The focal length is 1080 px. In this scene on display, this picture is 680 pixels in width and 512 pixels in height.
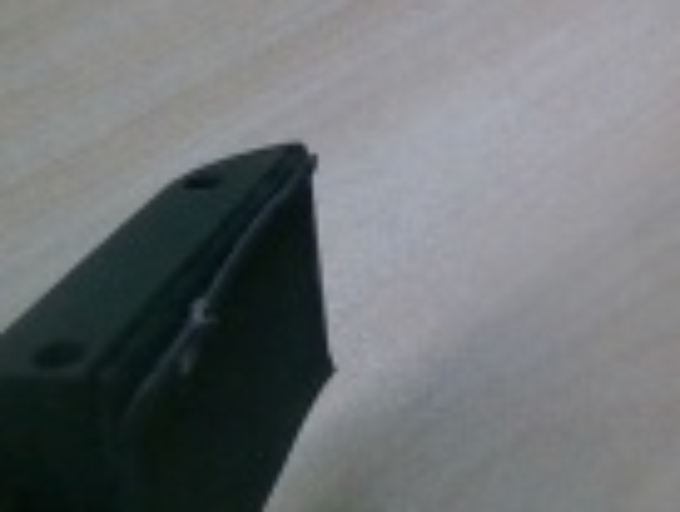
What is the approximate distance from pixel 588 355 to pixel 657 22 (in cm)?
5.4

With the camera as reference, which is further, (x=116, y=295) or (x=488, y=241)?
(x=488, y=241)

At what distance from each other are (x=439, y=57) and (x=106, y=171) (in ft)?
0.152

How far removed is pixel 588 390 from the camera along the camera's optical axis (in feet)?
0.445

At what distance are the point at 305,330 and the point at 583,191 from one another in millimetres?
60

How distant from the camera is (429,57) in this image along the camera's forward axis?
154 millimetres

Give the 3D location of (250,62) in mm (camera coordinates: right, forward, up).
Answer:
(-12, 154, 27)

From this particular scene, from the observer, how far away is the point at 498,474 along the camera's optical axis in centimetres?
13.2

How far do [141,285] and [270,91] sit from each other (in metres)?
0.077

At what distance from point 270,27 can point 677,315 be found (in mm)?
70

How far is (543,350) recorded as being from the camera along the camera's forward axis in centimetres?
13.8

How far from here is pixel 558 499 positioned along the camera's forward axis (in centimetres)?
13.1

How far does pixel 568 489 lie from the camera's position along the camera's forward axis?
131 mm

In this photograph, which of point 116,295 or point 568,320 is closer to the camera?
point 116,295

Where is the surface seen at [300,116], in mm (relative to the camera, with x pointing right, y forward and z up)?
(-5, 151, 19)

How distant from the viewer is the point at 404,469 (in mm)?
133

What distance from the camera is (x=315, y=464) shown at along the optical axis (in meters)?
0.133

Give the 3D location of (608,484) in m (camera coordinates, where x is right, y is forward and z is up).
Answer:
(0.033, 0.131, -0.028)

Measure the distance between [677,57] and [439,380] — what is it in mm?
61

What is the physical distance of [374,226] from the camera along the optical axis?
0.145 metres
